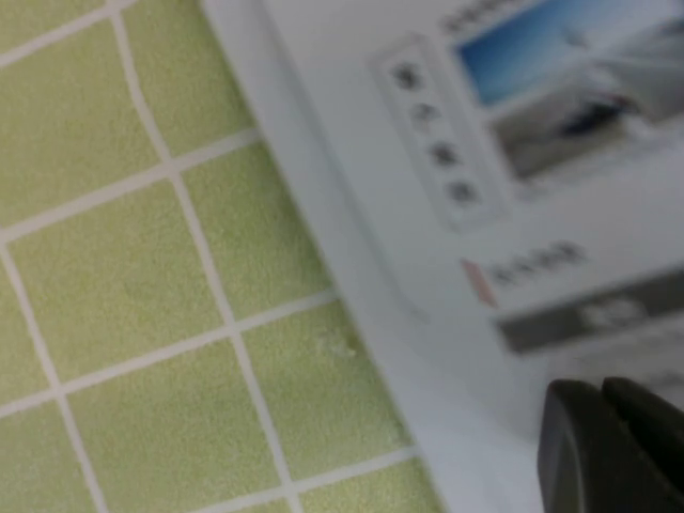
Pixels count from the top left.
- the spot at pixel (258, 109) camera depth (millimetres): 150
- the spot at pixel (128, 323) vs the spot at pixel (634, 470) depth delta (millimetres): 82
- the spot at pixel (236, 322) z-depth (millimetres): 157
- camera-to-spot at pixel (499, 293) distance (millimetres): 135
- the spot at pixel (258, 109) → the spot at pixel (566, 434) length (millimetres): 97
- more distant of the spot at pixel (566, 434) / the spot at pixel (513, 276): spot at pixel (513, 276)
